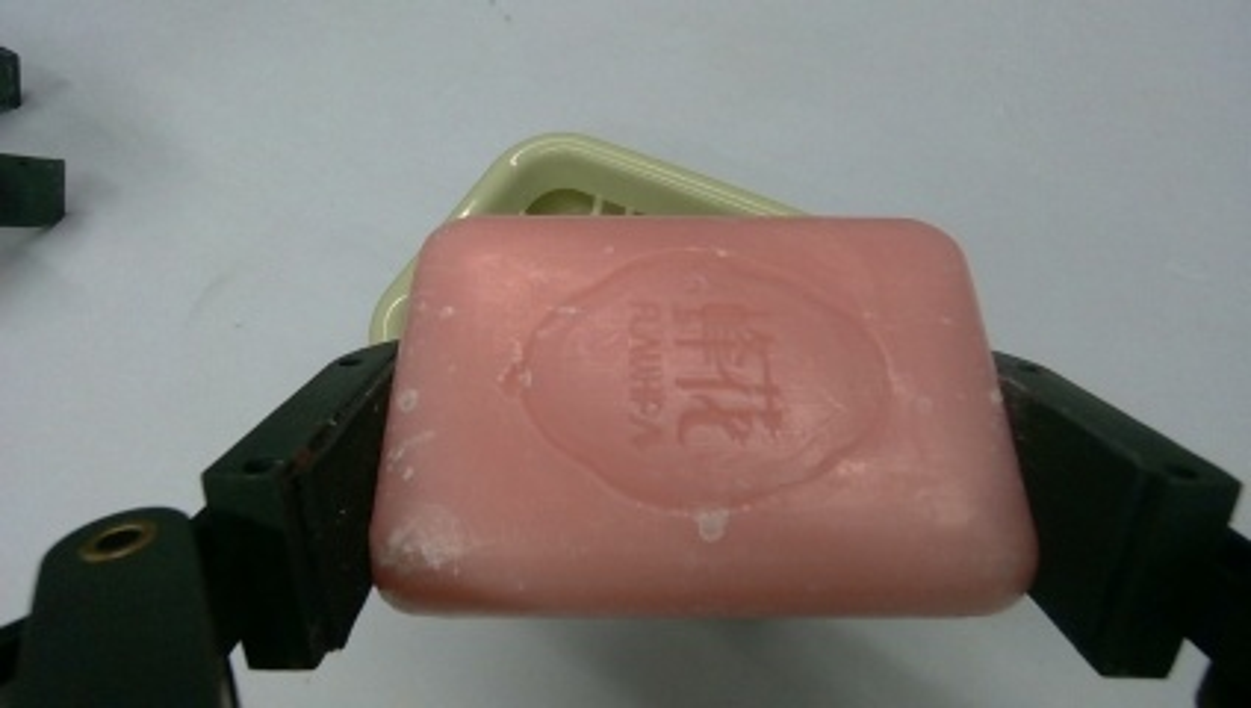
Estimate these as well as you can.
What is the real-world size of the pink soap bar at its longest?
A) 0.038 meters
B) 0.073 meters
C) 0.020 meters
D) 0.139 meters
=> B) 0.073 meters
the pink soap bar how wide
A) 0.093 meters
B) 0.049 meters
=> B) 0.049 meters
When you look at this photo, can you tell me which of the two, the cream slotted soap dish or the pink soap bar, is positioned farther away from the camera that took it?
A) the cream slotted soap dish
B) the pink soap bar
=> A) the cream slotted soap dish
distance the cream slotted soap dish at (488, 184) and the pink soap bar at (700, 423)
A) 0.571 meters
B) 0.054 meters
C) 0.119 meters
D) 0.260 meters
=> C) 0.119 meters
